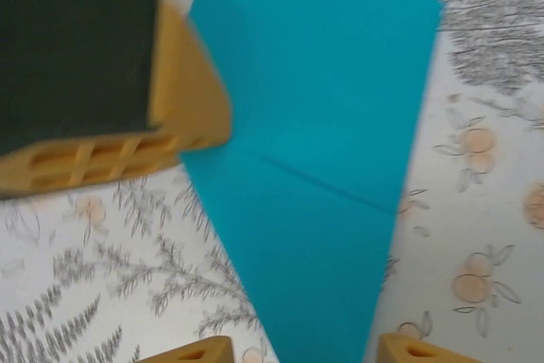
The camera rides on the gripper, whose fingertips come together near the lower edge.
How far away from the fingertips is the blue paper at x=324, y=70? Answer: 127 mm
